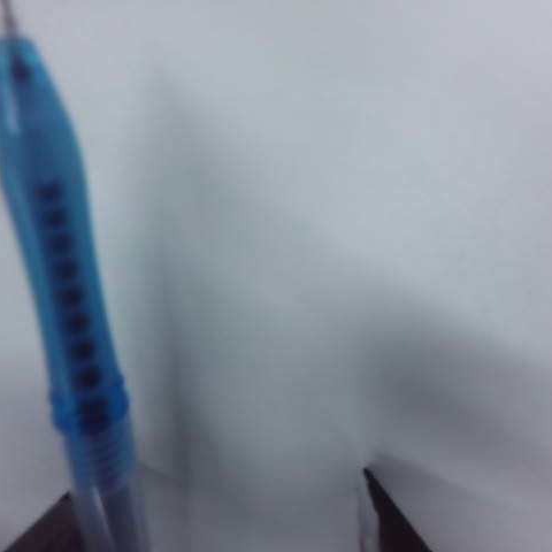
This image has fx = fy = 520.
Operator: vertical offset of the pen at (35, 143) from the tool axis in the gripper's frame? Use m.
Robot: Up: 0.055 m
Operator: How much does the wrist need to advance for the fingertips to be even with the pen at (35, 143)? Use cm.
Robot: ~2.1 cm
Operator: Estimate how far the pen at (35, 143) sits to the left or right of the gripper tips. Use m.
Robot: Left: 0.031 m
